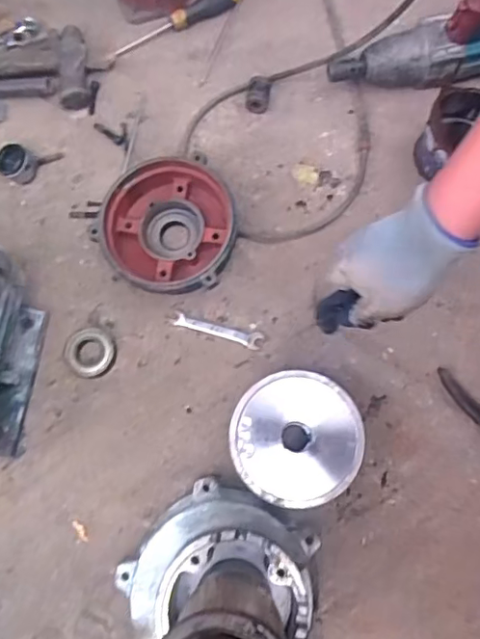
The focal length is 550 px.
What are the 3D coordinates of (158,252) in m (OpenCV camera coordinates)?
(-0.102, -0.084, 0.683)

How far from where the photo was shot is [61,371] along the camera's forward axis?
0.660m

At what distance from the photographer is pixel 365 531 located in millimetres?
607

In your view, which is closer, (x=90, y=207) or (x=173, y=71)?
(x=90, y=207)

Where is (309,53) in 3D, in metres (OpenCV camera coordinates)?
(0.104, -0.397, 0.819)

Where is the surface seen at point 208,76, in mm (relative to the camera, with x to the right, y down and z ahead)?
(-45, -349, 786)

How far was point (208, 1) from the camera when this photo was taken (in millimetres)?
809

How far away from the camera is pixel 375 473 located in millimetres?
627

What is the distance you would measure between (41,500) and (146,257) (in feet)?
1.021

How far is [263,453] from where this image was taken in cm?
58.3

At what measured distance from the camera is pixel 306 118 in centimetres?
76.4

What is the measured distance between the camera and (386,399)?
645 millimetres

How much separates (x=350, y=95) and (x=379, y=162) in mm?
110

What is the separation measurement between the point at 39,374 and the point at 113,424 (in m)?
0.113

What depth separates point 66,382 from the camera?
0.659 metres

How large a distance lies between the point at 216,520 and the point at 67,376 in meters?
0.247

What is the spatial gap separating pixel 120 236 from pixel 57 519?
344mm

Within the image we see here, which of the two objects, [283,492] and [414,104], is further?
[414,104]

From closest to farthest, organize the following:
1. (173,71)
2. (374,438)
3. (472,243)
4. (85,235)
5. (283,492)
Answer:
(472,243) → (283,492) → (374,438) → (85,235) → (173,71)

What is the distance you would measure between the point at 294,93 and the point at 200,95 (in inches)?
5.28

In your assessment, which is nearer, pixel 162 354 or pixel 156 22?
pixel 162 354

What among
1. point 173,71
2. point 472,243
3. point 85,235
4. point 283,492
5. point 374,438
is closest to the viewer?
point 472,243

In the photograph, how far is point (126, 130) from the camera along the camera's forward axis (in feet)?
2.489
